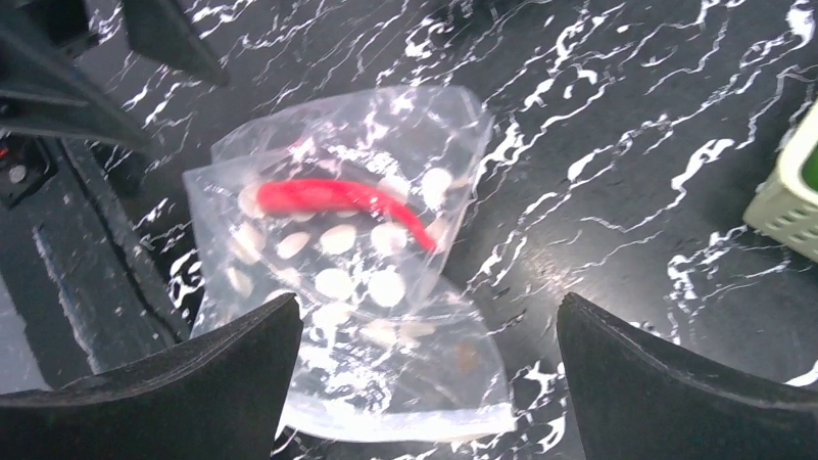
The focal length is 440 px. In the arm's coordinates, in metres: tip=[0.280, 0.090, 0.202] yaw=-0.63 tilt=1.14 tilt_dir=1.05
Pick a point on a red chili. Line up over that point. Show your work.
Red chili: pixel (298, 194)
Where the gripper would land: (487, 333)
Offset right in the picture: about -0.150 m
Offset up in the picture: about 0.114 m
Picture right, in the arm's axes = (cos(yaw), sin(yaw)) = (cos(-0.63), sin(-0.63)) = (0.808, -0.589)
Picture up, in the arm's axes = (-sin(yaw), cos(yaw)) = (0.589, 0.808)
Move = offset right * picture right + offset up * picture up = -0.150 * (0.808, -0.589) + 0.114 * (0.589, 0.808) = (-0.054, 0.180) m
New position = tip + move = (0.280, 0.090) + (-0.054, 0.180) = (0.226, 0.270) m
Length of the move = sqrt((-0.054)^2 + 0.180^2) = 0.188 m
Lined up before moving (within 0.02 m)? 0.188 >= 0.02, so no
